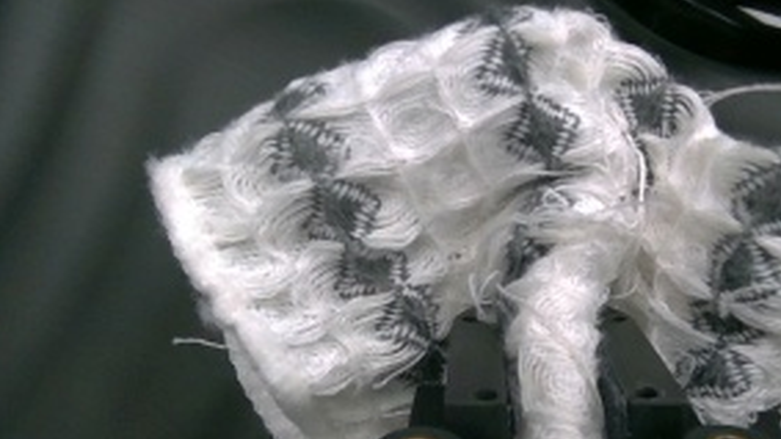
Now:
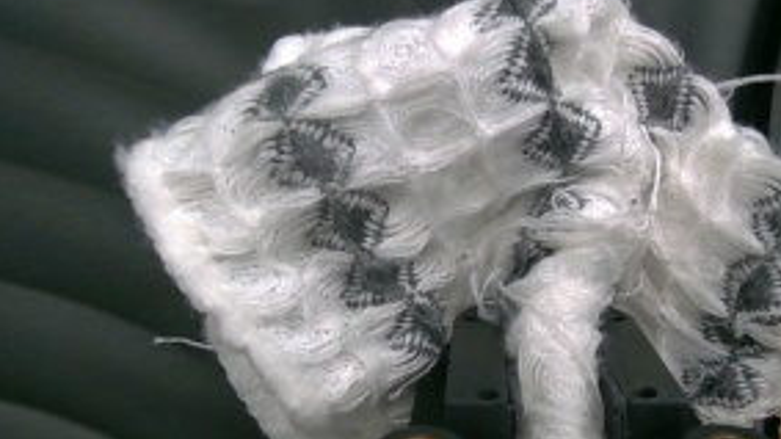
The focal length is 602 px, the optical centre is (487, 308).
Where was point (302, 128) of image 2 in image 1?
moved
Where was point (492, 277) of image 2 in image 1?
moved
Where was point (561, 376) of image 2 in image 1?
moved
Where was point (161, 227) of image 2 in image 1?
moved
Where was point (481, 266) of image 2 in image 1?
moved
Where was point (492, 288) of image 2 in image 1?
moved
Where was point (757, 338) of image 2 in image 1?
moved
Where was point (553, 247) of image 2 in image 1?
moved
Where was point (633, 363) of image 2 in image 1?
on the gripper
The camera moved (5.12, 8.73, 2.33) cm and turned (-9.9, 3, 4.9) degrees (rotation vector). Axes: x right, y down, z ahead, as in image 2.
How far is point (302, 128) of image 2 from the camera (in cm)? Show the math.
In image 1: it moved, so can't triangulate
Estimated depth ≈ 9.7 cm
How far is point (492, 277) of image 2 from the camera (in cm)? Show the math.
In image 1: it moved, so can't triangulate
Estimated depth ≈ 10.4 cm
